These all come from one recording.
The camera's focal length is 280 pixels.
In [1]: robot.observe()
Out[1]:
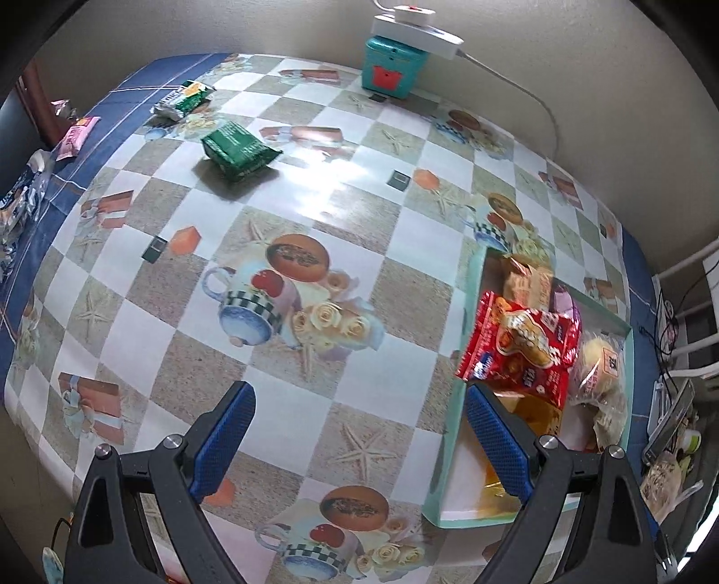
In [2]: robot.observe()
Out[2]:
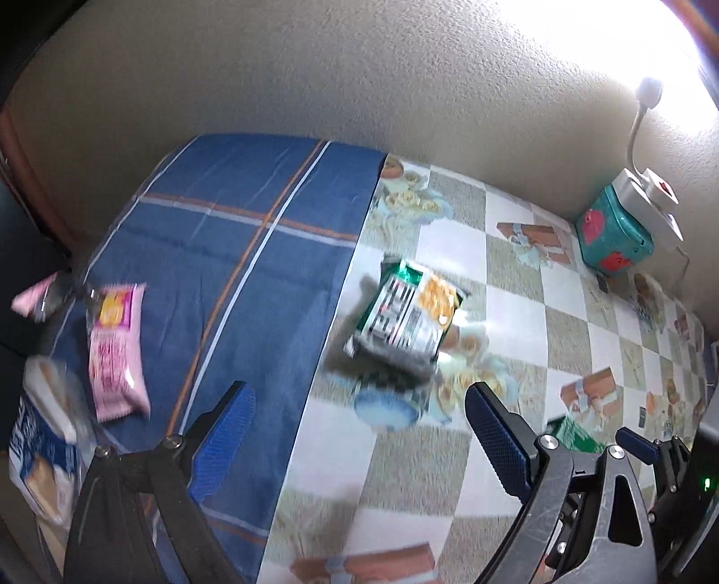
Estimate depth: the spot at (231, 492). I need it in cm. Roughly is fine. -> about 14 centimeters
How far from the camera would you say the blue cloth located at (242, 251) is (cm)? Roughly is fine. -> about 21 centimeters
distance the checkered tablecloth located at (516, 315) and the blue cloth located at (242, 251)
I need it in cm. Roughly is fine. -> about 24 centimeters
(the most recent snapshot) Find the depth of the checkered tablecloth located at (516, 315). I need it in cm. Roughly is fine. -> about 21 centimeters
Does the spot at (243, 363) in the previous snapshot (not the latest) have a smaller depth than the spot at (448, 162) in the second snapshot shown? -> yes
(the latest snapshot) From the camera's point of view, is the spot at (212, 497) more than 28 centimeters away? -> no
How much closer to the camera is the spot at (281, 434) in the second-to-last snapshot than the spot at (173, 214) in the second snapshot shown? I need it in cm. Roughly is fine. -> 5 centimeters
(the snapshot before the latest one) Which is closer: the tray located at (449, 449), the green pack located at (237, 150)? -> the tray
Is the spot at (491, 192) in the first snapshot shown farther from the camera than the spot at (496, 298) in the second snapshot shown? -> yes
